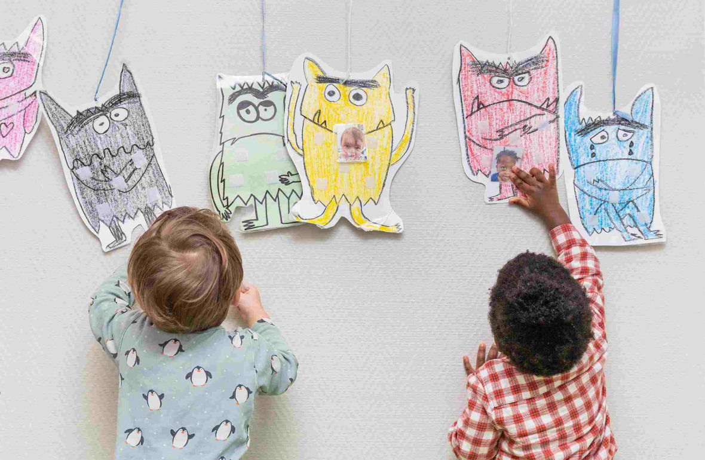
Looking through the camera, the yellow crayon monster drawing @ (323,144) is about 106.9 centimetres away.
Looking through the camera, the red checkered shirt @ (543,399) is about 96.7 centimetres away.
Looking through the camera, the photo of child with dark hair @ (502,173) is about 109.3 centimetres away.
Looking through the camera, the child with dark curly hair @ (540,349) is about 91.0 centimetres away.
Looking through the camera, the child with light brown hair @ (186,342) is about 92.1 centimetres away.
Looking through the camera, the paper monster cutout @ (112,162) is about 107.1 centimetres away.
